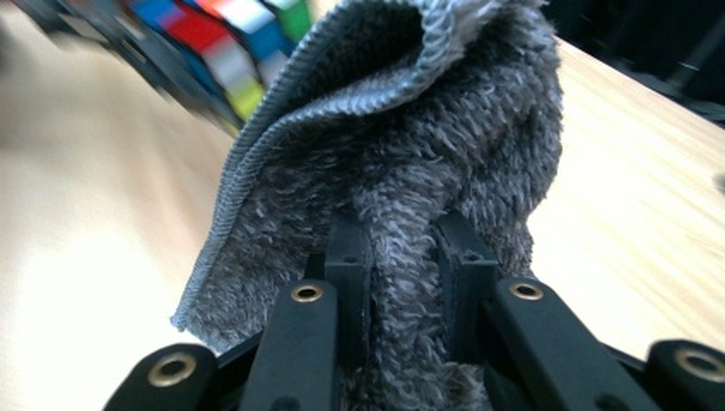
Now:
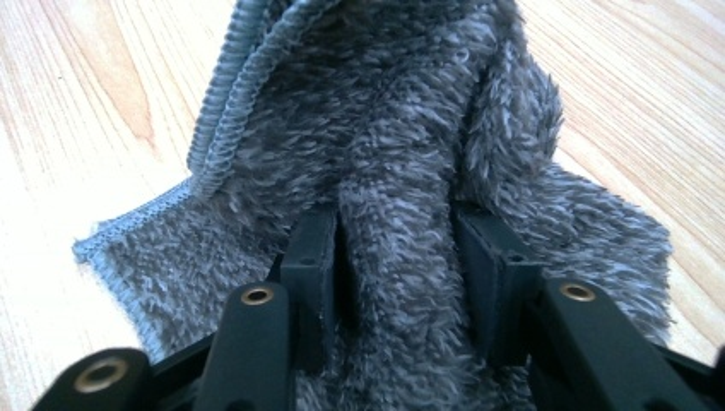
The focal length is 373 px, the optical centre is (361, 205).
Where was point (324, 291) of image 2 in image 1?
on the gripper
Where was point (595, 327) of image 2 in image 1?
on the gripper
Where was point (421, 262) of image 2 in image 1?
moved
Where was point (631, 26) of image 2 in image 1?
[590, 250]
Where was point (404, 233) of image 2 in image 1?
moved
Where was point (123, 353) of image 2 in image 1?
on the gripper
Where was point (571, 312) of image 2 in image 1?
on the gripper
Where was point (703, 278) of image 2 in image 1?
out of view
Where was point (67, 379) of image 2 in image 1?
on the gripper
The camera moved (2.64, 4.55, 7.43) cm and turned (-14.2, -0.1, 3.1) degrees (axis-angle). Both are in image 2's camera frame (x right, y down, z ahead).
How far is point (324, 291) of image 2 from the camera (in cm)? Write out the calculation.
Match in image 1: it moves with the camera, so can't triangulate
Estimated depth: about 7.2 cm
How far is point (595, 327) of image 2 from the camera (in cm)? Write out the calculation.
Match in image 1: it moves with the camera, so can't triangulate
Estimated depth: about 5.7 cm
